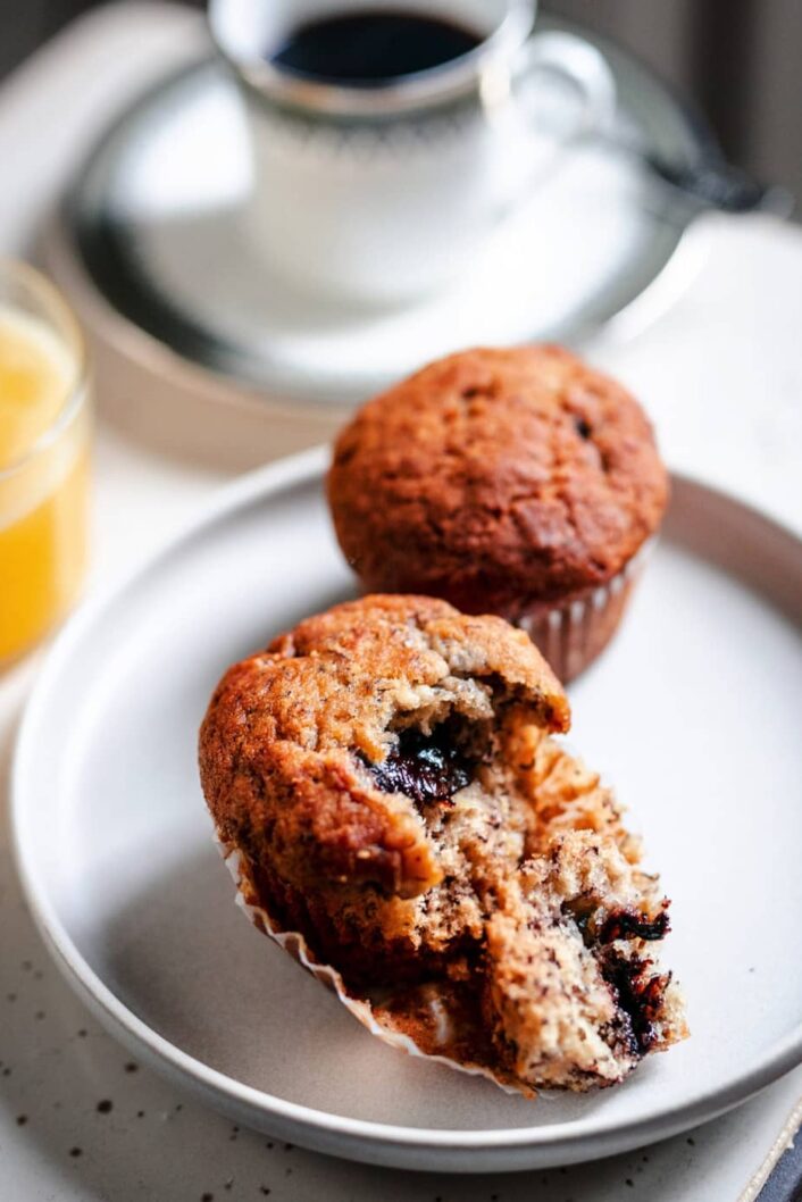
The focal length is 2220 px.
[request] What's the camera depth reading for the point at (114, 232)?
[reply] 483 mm.
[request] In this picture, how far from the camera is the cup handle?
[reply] 468 mm.
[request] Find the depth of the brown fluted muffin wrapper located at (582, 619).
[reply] 381 mm.
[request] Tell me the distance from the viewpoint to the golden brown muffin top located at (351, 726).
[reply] 334 mm.
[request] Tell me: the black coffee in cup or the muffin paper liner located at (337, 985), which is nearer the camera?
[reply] The muffin paper liner.
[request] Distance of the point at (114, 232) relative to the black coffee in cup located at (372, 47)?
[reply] 69 mm.
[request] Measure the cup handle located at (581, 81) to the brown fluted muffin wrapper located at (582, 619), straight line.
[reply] 143 mm.
